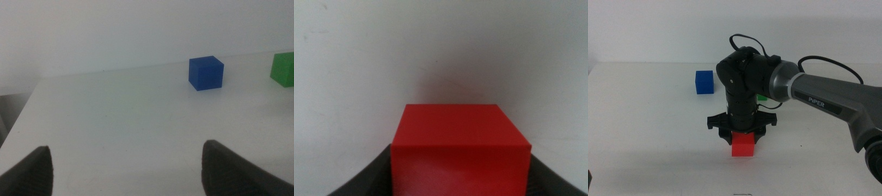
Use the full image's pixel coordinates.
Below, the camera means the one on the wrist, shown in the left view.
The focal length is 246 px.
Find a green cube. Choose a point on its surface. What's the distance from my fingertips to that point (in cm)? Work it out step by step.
Where the fingertips would meet: pixel (131, 158), depth ≈ 11.9 cm
Green cube: pixel (285, 69), depth ≈ 47.2 cm
Ahead = object depth − fingertip depth = 47.2 − 11.9 = 35.3 cm
Right of the fingertips ≈ 30.4 cm
Down from the fingertips ≈ -8.6 cm
Straight-line distance = √(ahead² + right² + down²) = √(35.3² + 30.4² + (-8.6)²) = 47.4 cm
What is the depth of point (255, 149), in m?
0.345
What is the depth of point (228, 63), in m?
0.607
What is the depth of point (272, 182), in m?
0.079
